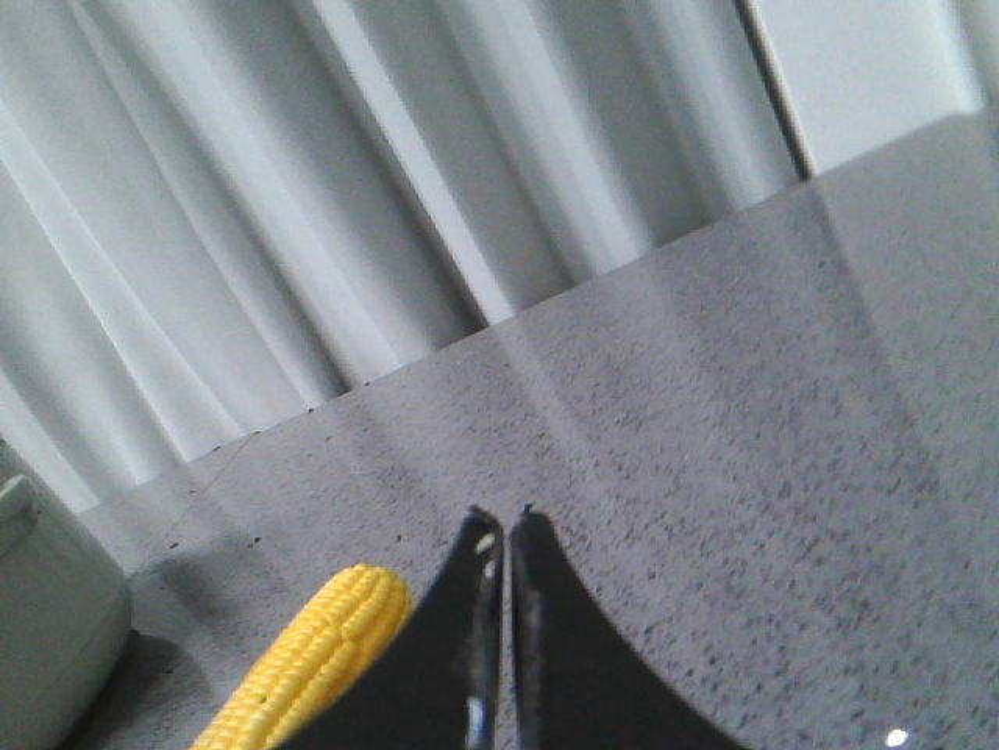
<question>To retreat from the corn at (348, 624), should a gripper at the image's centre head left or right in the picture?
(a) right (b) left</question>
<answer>(a) right</answer>
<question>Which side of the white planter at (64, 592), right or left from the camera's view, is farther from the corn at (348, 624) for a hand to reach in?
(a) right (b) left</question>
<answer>(b) left</answer>
